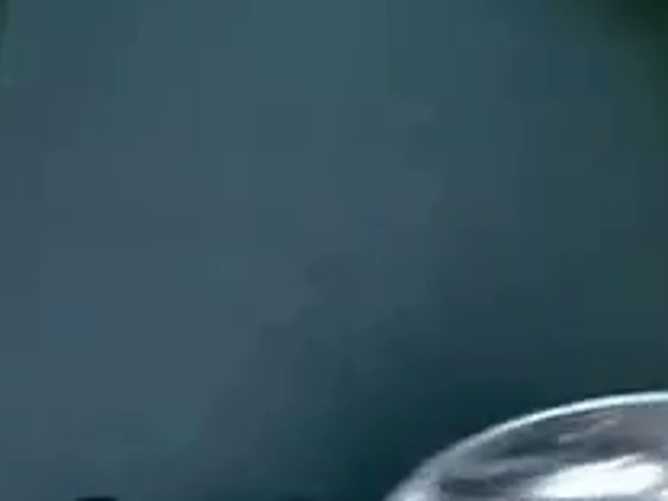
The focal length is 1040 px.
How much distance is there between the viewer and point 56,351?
14.8 centimetres

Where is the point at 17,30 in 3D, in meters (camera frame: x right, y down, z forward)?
(-0.048, -0.034, 0.157)

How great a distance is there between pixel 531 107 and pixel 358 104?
23 mm

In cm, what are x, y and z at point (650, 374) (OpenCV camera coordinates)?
(3.9, 1.6, 14.4)

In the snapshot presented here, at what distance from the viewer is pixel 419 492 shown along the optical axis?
0.131 meters

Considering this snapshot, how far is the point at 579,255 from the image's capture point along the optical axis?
5.79 inches

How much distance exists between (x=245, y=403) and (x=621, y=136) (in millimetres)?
60

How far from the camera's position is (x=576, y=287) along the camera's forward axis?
0.146 meters

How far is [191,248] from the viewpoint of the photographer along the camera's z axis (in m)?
0.150

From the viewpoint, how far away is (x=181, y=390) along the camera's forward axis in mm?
146

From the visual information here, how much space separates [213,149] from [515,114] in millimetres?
41

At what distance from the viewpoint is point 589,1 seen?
0.153m

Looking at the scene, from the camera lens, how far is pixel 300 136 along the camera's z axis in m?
0.152

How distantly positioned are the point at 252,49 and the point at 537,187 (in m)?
0.044

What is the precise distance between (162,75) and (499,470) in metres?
0.073

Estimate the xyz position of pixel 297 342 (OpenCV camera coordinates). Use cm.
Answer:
(-0.5, 1.3, 14.7)

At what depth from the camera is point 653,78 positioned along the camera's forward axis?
151 mm

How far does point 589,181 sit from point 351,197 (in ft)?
0.100
